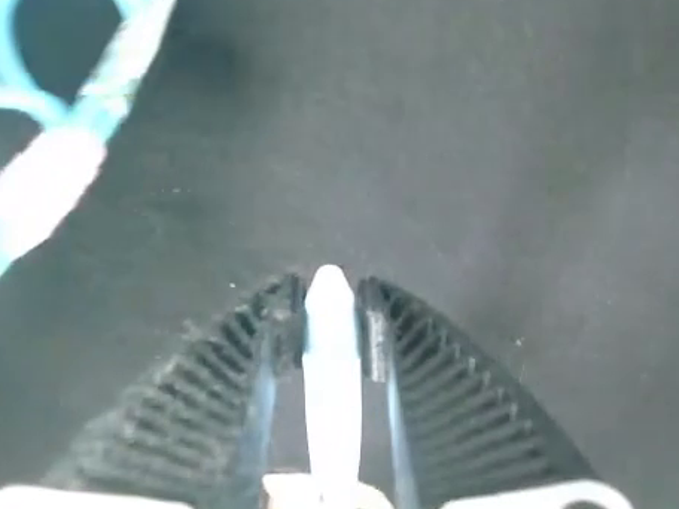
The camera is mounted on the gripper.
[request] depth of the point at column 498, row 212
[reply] 227 mm
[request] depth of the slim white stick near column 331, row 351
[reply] 127 mm
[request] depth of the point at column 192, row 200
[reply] 234 mm
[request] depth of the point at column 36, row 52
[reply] 214 mm
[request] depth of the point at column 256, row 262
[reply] 243 mm
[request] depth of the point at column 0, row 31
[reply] 210 mm
